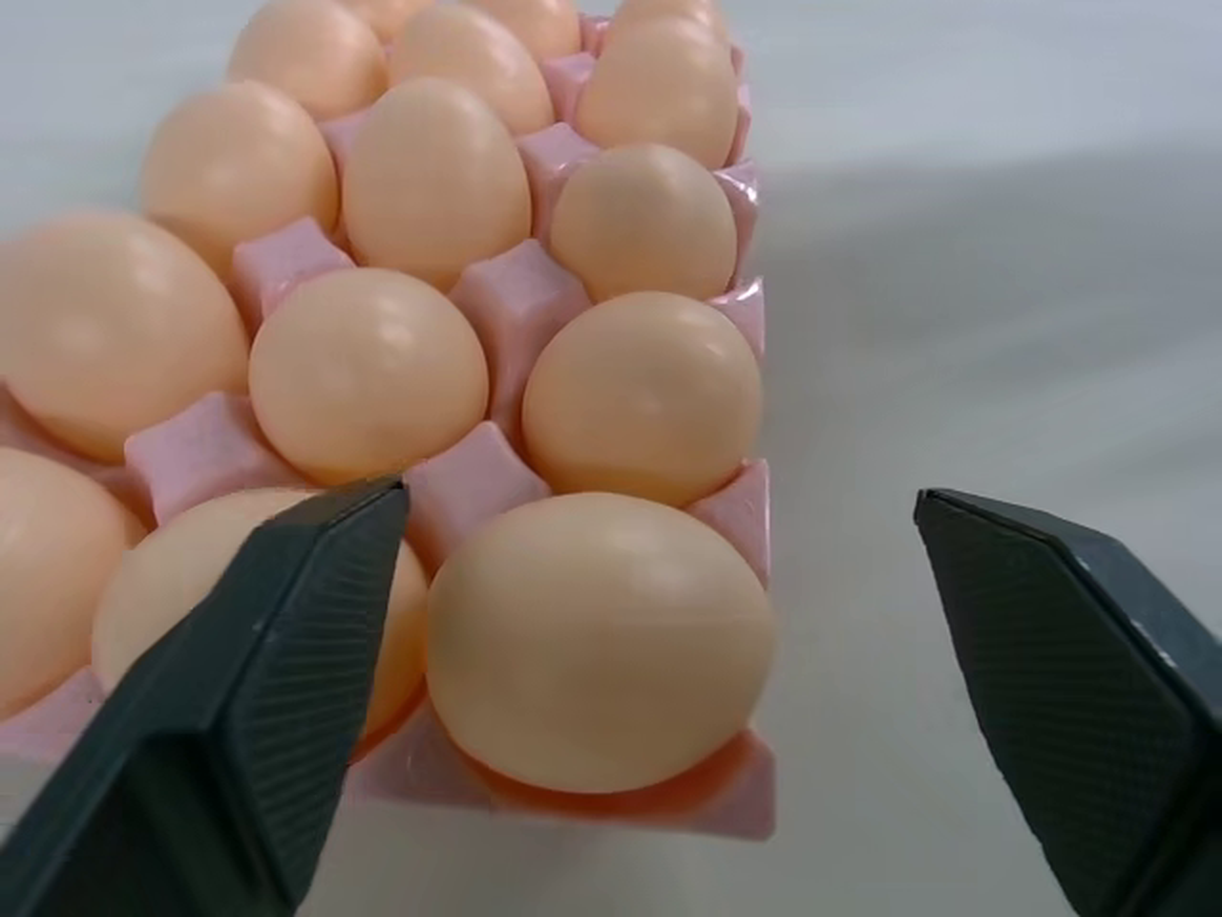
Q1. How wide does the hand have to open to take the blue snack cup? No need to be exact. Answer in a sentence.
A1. I can't spot any blue snack cup.

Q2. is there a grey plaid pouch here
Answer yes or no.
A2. No

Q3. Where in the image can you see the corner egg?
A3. (602,640)

